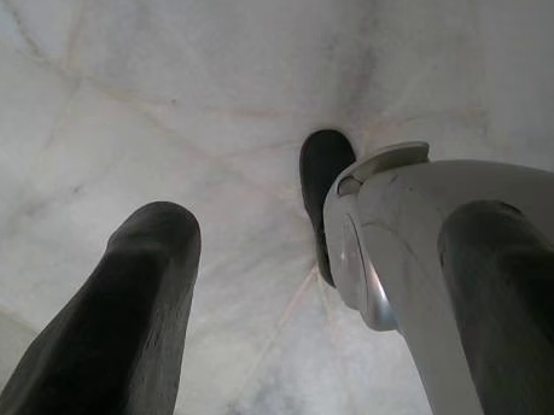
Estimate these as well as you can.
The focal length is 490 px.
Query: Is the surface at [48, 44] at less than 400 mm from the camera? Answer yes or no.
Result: no
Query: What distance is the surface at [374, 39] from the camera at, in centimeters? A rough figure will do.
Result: 57 cm
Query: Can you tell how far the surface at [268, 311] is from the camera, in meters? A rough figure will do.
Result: 0.62 m
